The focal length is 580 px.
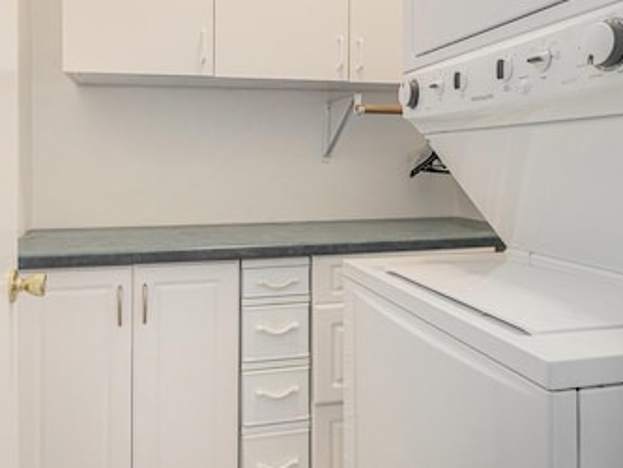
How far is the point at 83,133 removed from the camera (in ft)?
7.67

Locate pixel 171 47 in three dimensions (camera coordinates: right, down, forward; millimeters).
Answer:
(-526, -696, 2061)

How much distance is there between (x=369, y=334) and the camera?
1.31 meters

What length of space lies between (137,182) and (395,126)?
4.06 ft

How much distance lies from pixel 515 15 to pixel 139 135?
5.71 ft

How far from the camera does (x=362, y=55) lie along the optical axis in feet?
7.51

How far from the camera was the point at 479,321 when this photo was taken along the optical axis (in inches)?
37.5

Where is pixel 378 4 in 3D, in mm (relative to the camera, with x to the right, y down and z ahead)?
(271, -935, 2279)

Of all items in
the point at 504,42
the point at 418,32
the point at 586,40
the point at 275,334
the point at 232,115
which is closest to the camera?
the point at 586,40

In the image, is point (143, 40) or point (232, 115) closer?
point (143, 40)

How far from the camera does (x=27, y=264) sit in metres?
1.72

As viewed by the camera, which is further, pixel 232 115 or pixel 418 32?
pixel 232 115

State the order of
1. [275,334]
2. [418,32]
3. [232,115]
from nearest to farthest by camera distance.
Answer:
[418,32], [275,334], [232,115]

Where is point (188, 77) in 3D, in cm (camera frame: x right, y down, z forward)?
(-48, -60, 214)

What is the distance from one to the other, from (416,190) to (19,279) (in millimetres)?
2048

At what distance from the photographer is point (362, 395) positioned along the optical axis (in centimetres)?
136

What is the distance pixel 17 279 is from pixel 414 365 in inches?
30.8

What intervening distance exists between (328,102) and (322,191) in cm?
42

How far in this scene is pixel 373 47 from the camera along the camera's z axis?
2305 millimetres

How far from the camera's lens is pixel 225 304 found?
1955 mm

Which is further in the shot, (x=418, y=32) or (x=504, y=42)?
(x=418, y=32)

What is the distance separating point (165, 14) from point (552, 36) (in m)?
1.50

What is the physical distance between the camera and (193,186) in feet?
8.23
